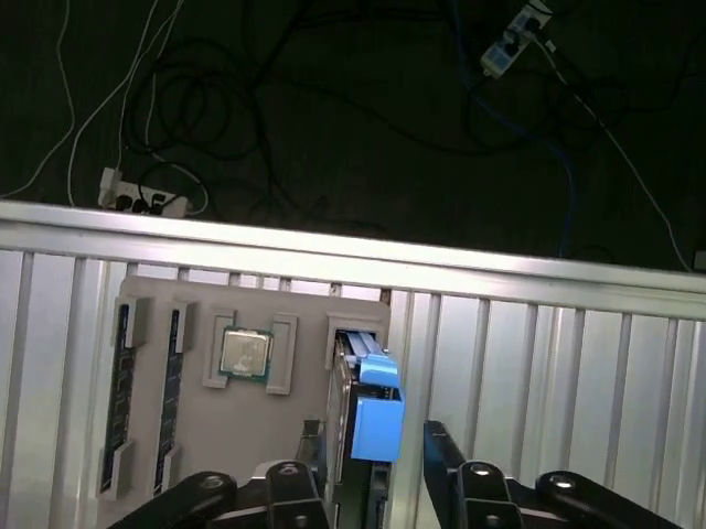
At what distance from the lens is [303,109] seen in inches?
45.84

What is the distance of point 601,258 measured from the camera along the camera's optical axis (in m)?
1.207

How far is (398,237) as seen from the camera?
1179 millimetres

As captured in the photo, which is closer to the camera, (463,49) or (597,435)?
(597,435)

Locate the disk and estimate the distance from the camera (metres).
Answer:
[373,412], 0.186 metres

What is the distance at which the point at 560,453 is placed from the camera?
0.353 metres

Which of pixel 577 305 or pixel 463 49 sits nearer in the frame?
pixel 577 305

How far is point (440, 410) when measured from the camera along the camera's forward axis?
0.348 meters

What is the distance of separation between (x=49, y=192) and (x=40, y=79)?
0.999ft

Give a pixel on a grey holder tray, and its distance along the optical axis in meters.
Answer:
[200, 310], 0.329 meters

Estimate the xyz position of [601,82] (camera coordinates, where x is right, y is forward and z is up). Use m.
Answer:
(0.687, 1.191, 0.520)

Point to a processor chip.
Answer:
(244, 354)

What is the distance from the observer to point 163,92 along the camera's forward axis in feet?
3.816

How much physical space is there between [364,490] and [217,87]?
1193mm

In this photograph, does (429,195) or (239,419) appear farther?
(429,195)

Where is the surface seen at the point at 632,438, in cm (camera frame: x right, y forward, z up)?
(23.0, 35.5, -13.8)

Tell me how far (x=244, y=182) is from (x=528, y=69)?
2.732 feet

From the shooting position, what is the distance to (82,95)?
116.5cm

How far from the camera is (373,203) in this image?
1174 mm

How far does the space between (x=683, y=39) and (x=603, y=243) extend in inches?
23.85
